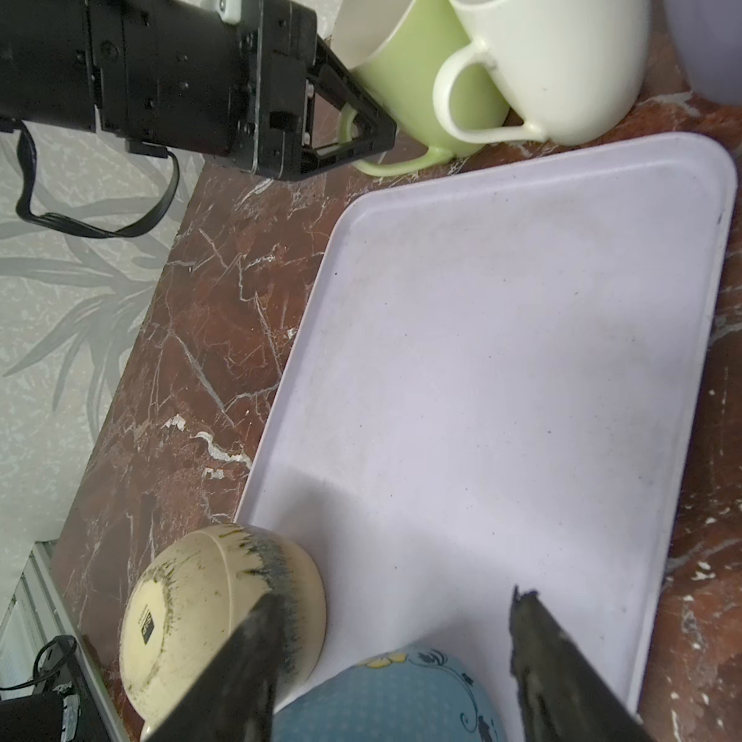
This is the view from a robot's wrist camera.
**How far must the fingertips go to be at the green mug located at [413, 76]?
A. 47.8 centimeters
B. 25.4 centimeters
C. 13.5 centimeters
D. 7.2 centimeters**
B

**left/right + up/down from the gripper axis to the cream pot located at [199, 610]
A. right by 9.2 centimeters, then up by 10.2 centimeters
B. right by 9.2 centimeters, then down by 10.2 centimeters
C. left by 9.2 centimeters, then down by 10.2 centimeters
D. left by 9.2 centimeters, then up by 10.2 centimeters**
C

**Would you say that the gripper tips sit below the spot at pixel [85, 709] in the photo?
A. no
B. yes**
A

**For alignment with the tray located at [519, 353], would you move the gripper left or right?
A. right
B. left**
A

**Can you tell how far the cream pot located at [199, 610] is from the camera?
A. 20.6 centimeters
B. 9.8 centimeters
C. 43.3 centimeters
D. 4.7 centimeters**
A

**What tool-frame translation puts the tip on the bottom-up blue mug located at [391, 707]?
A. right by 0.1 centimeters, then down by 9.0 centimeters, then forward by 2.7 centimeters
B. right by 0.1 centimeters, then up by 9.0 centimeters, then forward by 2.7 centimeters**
A

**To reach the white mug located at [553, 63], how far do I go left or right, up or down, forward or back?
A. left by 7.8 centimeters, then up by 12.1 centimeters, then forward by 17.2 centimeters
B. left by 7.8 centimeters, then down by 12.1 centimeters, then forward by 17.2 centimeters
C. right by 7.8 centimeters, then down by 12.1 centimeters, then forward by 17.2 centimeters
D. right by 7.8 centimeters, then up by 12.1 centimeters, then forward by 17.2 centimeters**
D

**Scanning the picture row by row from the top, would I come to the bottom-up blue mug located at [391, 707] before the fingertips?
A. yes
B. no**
B

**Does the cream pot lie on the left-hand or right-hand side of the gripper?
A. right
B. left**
B

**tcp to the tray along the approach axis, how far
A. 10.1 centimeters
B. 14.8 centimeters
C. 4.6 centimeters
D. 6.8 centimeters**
B

